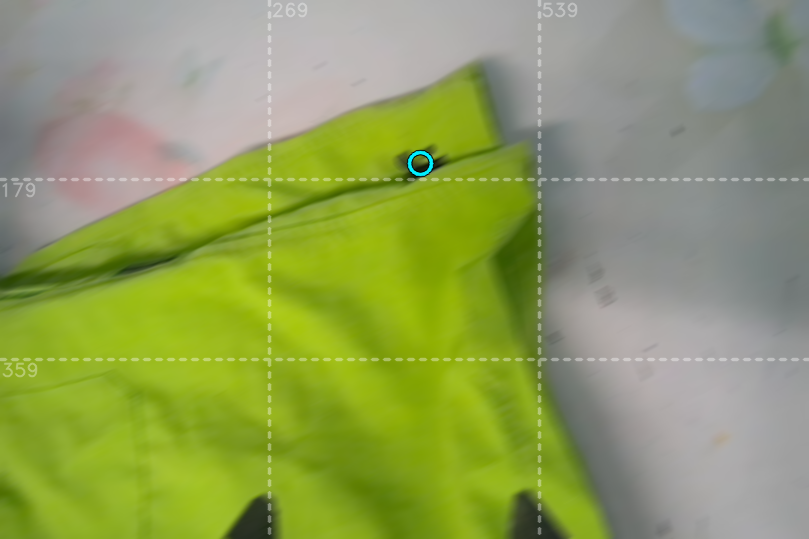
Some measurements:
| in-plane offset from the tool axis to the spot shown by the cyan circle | Right: 2.5 cm; up: 2.7 cm. |
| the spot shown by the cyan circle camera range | 24.9 cm. |
